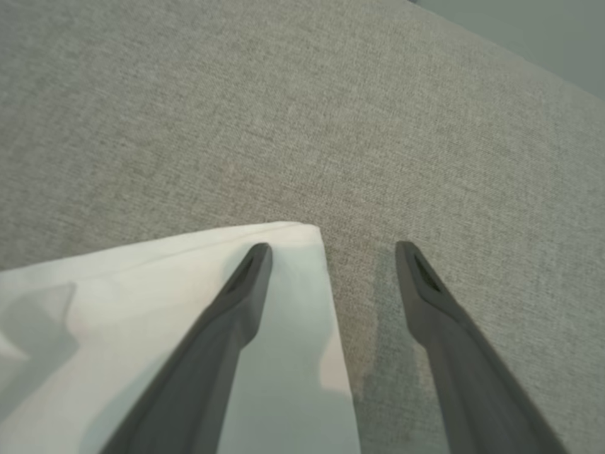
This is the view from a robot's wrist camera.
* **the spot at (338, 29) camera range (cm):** 14.5
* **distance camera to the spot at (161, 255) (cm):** 10.7
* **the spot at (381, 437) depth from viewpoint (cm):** 10.9
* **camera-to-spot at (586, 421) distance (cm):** 12.4
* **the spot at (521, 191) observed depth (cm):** 14.2
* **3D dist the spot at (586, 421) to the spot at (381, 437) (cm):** 9.7
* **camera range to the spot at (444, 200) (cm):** 13.2
